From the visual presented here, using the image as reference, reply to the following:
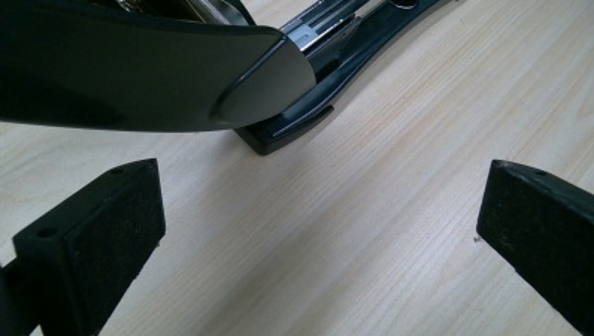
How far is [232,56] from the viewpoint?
8.7 centimetres

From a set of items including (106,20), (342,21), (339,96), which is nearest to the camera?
(106,20)

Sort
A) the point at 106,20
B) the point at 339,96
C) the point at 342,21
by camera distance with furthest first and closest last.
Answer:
the point at 339,96 > the point at 342,21 > the point at 106,20

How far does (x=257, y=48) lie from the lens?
0.303ft

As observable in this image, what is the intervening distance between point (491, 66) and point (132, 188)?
0.23 meters

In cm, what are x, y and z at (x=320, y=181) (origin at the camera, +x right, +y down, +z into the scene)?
(1.3, 0.7, 17.7)

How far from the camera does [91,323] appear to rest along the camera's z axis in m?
0.06

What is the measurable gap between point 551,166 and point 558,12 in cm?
12.4

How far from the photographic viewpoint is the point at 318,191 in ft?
0.57

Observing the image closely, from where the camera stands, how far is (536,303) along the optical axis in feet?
0.54

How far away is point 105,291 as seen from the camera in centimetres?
6.8

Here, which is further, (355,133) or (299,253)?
(355,133)

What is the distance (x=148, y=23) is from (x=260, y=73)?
0.04 m

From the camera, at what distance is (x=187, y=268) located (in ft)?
0.52

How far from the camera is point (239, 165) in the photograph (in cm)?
17.6

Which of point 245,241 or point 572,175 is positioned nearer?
point 245,241

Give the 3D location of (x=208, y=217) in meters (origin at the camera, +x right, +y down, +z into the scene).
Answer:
(-0.045, 0.025, 0.166)

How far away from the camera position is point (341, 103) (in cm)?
19.4

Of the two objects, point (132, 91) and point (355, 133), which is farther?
point (355, 133)

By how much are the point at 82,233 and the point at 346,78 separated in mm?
156

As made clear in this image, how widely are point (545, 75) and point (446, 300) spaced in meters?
0.17

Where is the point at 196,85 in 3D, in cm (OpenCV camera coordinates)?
(-2.7, -2.2, 8.7)

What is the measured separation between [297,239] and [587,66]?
0.23 m
